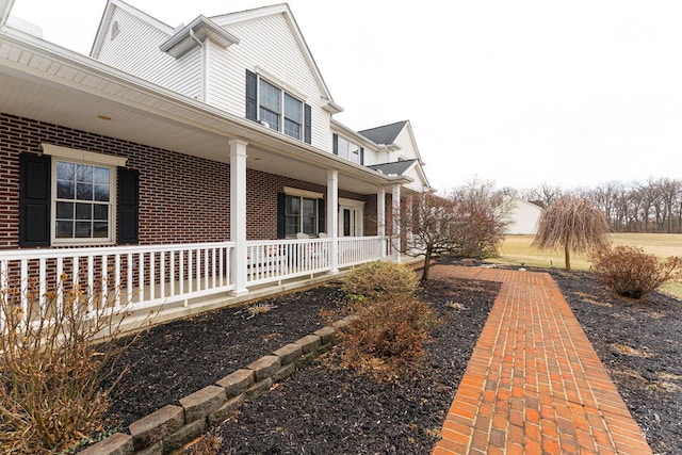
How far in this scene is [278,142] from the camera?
567 cm

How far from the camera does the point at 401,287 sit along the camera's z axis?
5648 mm

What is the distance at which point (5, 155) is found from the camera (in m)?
4.49

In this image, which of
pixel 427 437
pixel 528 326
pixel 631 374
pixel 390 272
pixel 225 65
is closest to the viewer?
pixel 427 437

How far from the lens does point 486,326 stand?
4652 mm

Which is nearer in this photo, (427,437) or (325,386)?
(427,437)

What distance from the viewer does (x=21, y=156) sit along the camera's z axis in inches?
180

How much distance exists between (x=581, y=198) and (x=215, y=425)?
1379cm

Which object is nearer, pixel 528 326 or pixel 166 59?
pixel 528 326

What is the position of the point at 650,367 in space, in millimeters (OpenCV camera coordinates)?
(3688, 1663, 3359)

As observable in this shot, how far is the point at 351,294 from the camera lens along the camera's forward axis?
5.78 m

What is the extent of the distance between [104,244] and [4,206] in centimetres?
145

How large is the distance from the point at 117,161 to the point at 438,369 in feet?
21.8

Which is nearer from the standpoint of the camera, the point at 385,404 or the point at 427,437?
the point at 427,437

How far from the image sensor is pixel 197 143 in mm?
5816

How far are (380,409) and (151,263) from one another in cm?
380

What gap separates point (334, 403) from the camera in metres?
2.52

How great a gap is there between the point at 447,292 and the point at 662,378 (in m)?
4.01

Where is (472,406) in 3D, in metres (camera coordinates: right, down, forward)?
(1.18, 1.61, 2.54)

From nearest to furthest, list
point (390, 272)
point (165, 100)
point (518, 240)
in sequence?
1. point (165, 100)
2. point (390, 272)
3. point (518, 240)

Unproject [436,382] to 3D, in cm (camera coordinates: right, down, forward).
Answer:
(98, 159, 291)

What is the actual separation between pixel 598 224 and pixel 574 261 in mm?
5017

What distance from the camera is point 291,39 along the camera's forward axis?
9.46m
